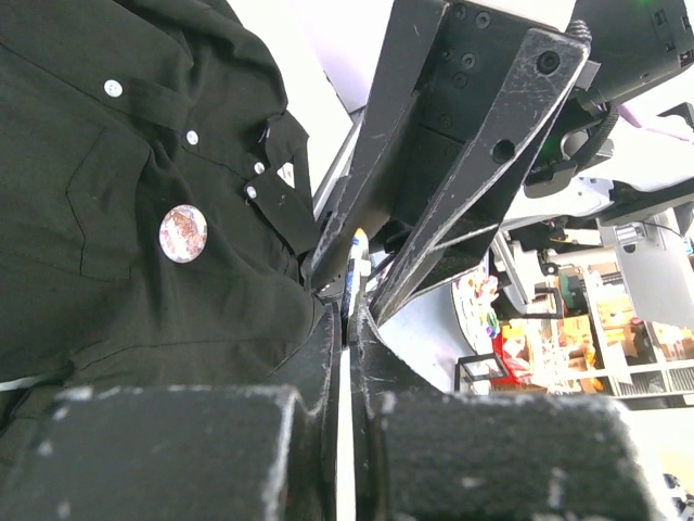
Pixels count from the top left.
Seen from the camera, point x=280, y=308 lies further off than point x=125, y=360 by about 116 mm.
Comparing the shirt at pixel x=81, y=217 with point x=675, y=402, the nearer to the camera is the shirt at pixel x=81, y=217.
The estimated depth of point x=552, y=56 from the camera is 146 mm.
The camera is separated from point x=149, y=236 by 298 mm.
